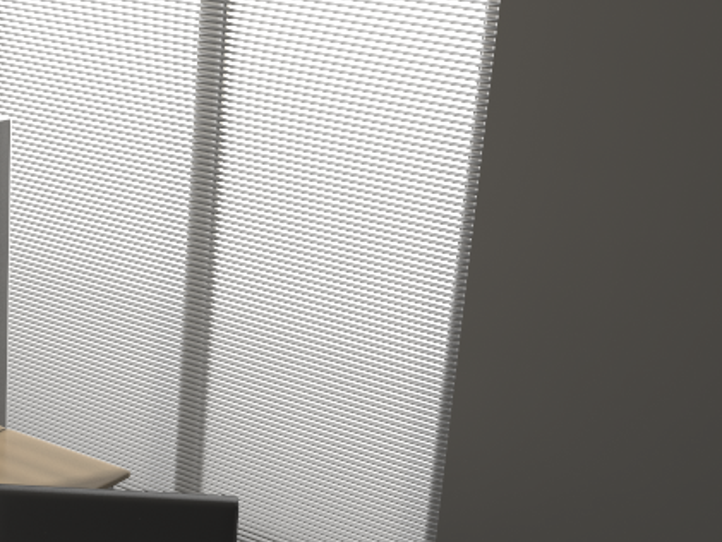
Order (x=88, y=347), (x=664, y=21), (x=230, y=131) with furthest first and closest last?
1. (x=88, y=347)
2. (x=230, y=131)
3. (x=664, y=21)

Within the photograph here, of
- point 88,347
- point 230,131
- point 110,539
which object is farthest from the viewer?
point 88,347

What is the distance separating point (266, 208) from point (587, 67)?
1.11 m

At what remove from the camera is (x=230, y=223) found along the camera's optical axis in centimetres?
454

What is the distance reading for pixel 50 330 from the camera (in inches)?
197

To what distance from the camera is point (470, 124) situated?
410cm

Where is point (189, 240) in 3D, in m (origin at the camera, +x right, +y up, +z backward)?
(-0.53, 0.09, -4.67)

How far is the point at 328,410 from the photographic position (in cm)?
451

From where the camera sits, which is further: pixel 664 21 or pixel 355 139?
pixel 355 139

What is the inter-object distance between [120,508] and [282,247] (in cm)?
164

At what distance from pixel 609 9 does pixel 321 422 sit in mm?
1507

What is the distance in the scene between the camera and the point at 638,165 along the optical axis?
383cm

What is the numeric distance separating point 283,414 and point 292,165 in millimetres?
752

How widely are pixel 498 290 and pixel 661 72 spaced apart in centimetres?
72

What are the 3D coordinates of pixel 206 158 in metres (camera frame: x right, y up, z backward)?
(-0.46, 0.33, -4.54)

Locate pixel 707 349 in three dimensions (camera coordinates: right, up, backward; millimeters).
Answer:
(864, -197, -3835)

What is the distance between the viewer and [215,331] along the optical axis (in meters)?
4.67

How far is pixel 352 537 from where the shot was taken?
457 centimetres

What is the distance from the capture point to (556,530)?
13.6 ft

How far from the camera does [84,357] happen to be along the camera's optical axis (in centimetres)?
497

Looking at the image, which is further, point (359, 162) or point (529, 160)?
point (359, 162)

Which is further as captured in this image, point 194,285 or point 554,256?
point 194,285

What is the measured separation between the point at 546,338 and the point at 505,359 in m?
0.14
